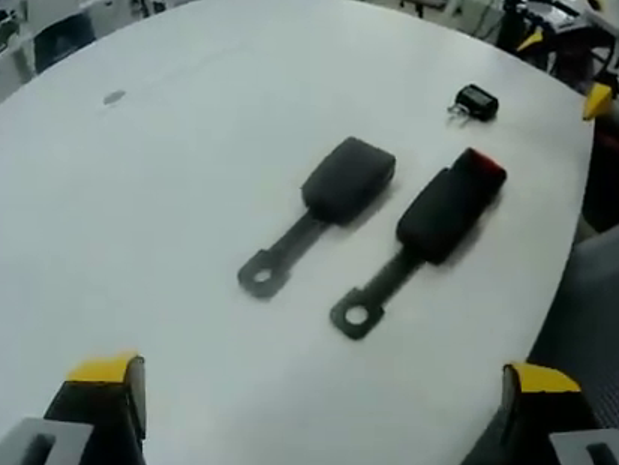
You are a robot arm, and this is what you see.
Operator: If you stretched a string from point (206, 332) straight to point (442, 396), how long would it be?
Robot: Roughly 15.5 cm
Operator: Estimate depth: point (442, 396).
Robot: Roughly 16.7 cm
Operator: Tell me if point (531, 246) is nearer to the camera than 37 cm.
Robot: Yes
